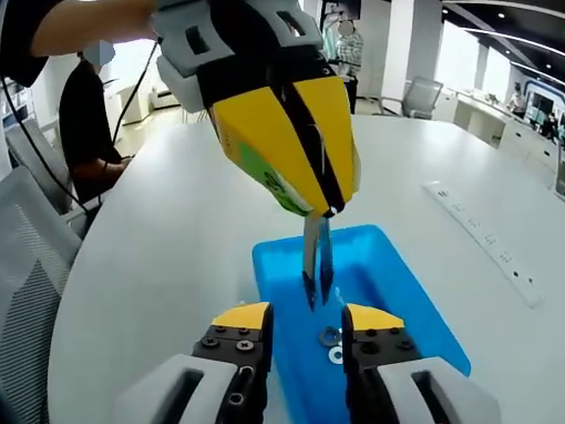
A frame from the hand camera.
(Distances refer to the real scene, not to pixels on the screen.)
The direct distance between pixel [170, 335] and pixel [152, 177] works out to 0.314 m.
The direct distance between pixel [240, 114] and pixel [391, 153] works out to 0.488 m.
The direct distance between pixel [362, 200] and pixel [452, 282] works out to 0.178 m.
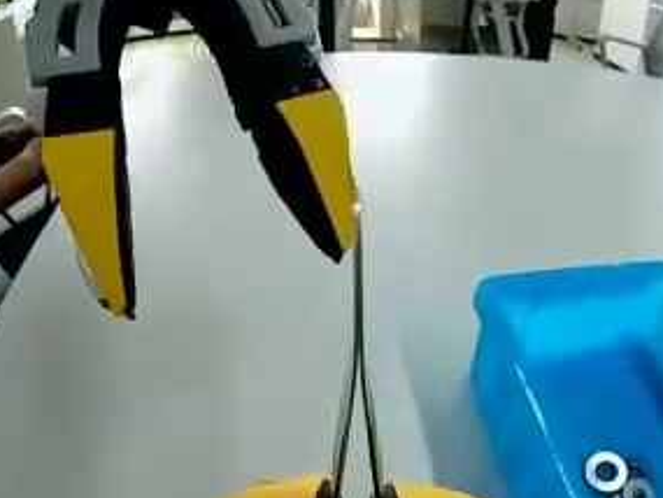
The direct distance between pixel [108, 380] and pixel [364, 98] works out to 0.405 m.
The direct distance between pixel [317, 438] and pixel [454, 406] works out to 0.063 m.
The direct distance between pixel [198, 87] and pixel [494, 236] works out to 0.421 m.
